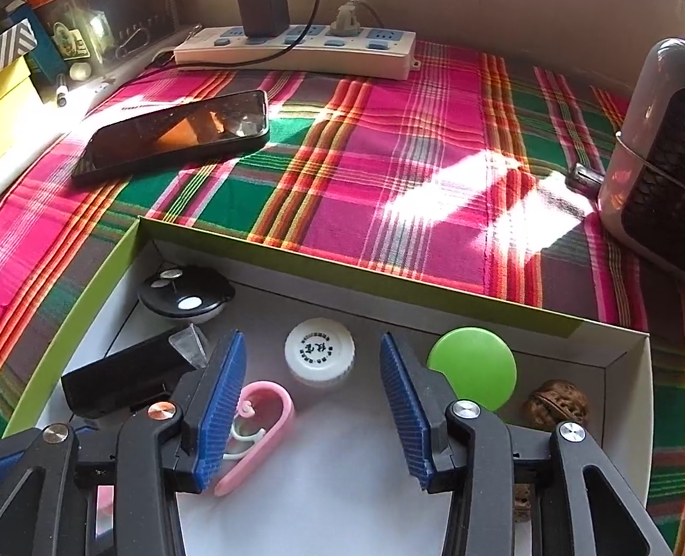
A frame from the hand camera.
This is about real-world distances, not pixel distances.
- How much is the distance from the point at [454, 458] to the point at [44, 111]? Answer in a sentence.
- They're about 52.4 cm apart.
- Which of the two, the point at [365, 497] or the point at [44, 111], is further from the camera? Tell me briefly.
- Looks like the point at [44, 111].
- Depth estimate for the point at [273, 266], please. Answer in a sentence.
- It's about 15.6 cm away.
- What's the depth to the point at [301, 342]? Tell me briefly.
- Somewhere near 14.1 cm.
